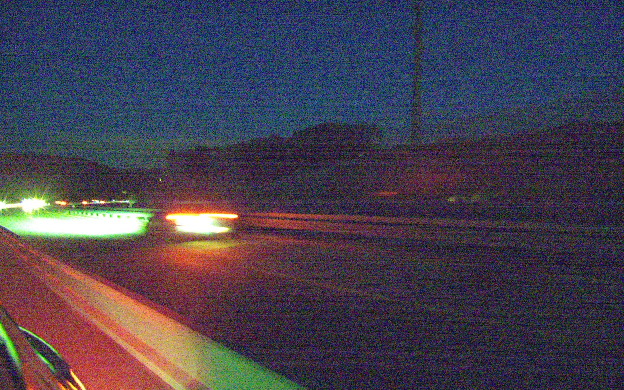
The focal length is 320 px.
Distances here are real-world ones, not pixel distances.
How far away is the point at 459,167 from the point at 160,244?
247 feet

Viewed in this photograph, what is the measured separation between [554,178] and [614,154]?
10622mm

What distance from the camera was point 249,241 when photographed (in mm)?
10157

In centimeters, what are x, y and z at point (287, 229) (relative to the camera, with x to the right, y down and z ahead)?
(-70, 122, 1152)

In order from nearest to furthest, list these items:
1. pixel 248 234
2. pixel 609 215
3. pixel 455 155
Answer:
pixel 248 234
pixel 609 215
pixel 455 155

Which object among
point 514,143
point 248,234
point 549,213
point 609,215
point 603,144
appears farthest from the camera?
point 514,143

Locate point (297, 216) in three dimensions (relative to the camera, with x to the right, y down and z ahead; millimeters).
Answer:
(-330, 788, 11471)

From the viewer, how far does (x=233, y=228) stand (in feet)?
31.0

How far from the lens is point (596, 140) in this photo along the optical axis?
62.2 meters

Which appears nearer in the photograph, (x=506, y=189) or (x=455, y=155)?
(x=506, y=189)

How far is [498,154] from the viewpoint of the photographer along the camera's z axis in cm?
7207

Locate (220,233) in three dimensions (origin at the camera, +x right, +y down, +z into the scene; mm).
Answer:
(-2440, 1081, 9128)

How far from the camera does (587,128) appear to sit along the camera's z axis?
66.2 meters

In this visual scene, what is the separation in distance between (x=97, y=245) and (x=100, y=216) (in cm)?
2054

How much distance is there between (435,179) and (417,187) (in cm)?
433

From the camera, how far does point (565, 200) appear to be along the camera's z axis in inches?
2030

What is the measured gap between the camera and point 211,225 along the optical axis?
9204 millimetres

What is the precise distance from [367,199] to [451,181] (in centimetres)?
1903

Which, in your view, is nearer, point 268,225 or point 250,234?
point 250,234

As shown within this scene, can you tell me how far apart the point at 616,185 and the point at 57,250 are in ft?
232

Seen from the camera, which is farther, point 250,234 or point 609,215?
point 609,215

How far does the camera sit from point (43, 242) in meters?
11.8

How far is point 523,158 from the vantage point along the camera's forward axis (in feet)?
221
